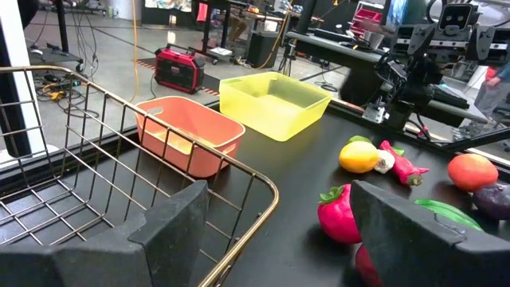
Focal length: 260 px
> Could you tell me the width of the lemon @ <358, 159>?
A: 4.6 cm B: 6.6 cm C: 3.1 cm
B: 6.6 cm
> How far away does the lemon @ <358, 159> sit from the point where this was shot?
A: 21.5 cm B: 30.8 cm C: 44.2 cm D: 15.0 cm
C: 44.2 cm
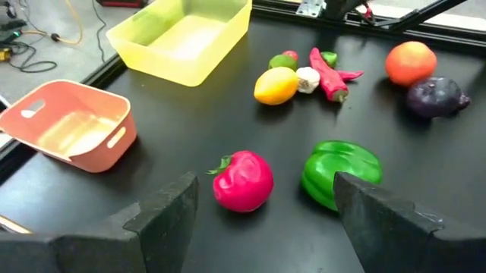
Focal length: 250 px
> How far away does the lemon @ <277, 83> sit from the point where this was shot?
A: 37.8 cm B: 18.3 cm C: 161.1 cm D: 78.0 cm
A: 37.8 cm
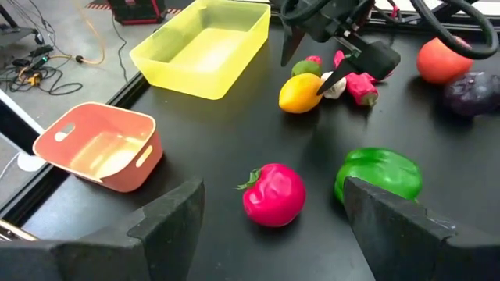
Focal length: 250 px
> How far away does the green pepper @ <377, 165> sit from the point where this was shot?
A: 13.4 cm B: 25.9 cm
B: 25.9 cm
